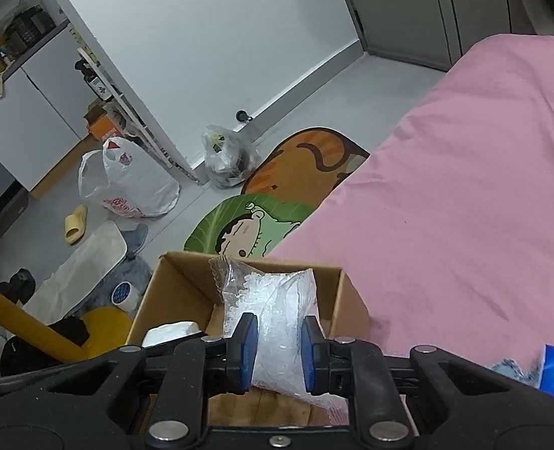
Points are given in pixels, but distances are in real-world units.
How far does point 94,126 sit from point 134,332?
163.2 cm

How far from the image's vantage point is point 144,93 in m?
1.10

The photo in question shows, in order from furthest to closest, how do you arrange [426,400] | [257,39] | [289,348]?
1. [257,39]
2. [289,348]
3. [426,400]

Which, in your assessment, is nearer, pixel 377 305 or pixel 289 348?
pixel 289 348

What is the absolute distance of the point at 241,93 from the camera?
1.30 metres

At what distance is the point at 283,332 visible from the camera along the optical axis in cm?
13.3

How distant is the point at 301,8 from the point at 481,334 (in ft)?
4.47

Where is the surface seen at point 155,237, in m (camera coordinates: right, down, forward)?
(-0.429, 0.041, 1.278)

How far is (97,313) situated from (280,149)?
850 millimetres

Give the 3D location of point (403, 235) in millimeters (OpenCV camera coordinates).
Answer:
(119, 10, 338)

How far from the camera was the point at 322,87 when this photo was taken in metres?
1.46

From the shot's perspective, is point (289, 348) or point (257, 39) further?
point (257, 39)

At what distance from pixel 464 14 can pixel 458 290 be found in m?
1.12

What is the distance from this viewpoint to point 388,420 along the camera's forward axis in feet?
0.19

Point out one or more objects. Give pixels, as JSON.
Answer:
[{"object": "clear bag", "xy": [274, 303]}]

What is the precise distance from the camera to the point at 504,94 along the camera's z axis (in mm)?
374

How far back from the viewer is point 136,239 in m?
1.31

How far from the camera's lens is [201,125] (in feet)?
4.17
